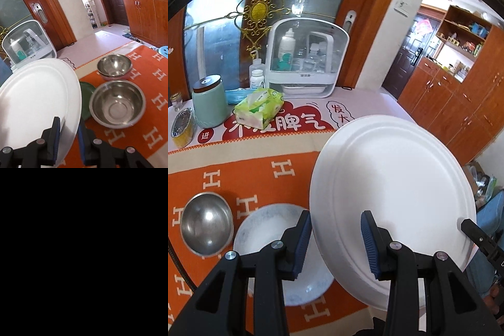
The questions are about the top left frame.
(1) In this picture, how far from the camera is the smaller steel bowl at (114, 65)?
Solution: That's 15.1 inches.
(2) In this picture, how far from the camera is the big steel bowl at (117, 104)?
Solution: That's 12.6 inches.
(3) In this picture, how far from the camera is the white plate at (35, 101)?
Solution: That's 7.1 inches.
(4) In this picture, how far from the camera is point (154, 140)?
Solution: That's 8.4 inches.
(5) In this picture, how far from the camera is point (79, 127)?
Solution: That's 3.8 inches.
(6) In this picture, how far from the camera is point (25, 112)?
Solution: That's 6.9 inches.
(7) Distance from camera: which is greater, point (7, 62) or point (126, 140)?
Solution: Point (7, 62) sits farther back.
